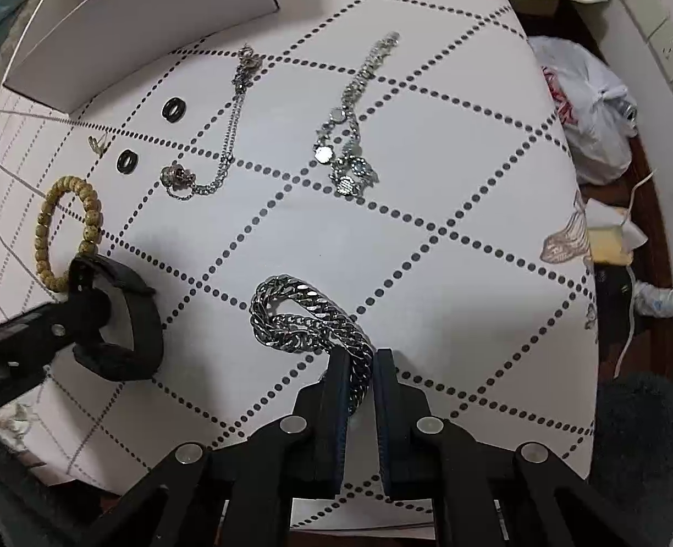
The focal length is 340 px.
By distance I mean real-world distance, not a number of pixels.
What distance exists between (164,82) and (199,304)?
5.19 inches

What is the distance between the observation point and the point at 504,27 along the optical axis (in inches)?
4.82

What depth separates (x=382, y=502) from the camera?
4.96 inches

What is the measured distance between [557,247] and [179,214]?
17.0cm

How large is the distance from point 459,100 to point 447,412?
5.20 inches

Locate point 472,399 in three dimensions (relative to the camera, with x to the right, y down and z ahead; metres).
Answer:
(0.054, 0.051, 0.122)

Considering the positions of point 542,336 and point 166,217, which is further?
point 166,217

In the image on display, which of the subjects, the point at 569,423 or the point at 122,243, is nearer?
the point at 569,423

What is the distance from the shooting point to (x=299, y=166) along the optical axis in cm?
13.9

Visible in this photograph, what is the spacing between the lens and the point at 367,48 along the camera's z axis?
135 millimetres

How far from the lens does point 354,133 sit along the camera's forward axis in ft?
0.439

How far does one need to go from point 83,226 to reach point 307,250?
0.149 metres

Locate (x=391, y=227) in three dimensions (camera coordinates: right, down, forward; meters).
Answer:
(0.021, -0.018, 0.131)

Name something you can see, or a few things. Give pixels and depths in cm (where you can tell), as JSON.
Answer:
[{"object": "heavy silver chain", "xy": [303, 320]}, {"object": "bench", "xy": [473, 207], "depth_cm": 12.5}]

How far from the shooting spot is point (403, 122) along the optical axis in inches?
5.16

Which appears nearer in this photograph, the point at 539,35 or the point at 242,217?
the point at 242,217

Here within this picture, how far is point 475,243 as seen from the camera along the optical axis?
0.408 feet

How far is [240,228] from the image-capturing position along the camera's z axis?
143mm
